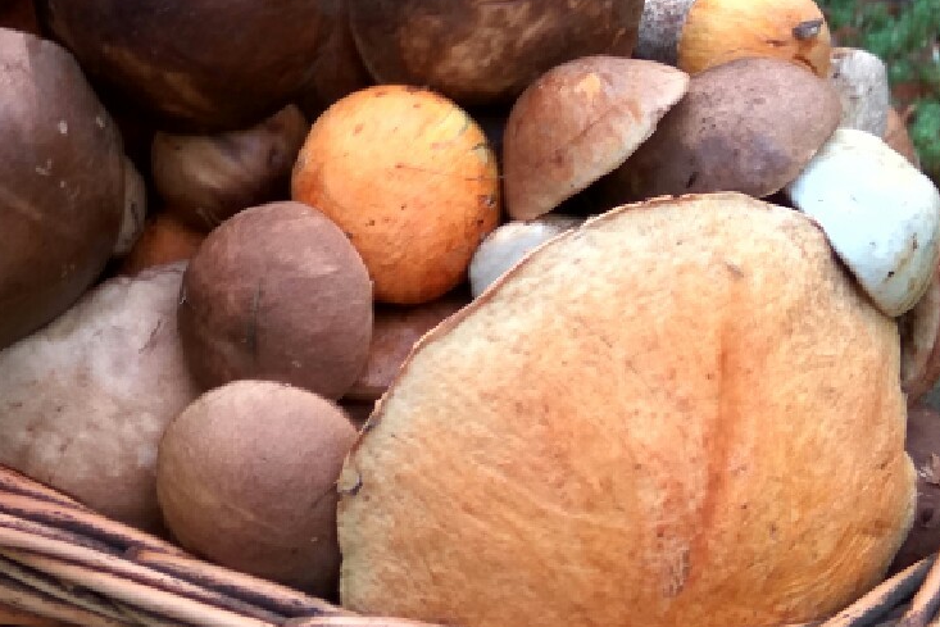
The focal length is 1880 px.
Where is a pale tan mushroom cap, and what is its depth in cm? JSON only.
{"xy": [640, 440], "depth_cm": 40.5}
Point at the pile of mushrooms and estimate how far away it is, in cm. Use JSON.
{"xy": [327, 169], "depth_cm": 48.1}
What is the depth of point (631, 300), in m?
0.413
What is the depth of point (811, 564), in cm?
41.3
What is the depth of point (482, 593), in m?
0.412
